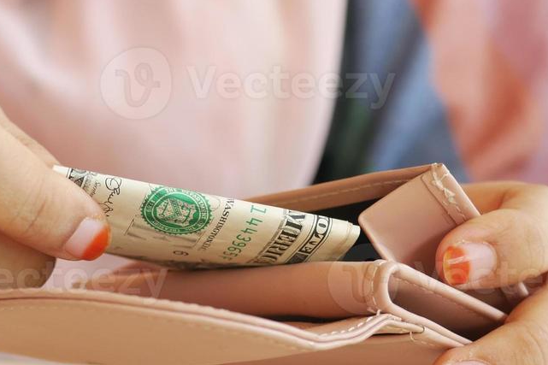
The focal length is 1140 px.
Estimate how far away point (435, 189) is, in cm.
26.0
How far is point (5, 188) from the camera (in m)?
0.246
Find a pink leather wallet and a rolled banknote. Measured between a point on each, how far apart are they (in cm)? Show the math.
Pink leather wallet: at (268, 309), depth ≈ 26.5 cm
Rolled banknote: at (209, 226), depth ≈ 24.7 cm
Offset across the image ≈ 2.3 cm
Depth offset = 26.5 − 24.7 = 1.8 cm
Straight-line distance = √(offset across the image² + depth offset²) = √(2.3² + 1.8²) = 2.9 cm
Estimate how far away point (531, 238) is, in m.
0.285
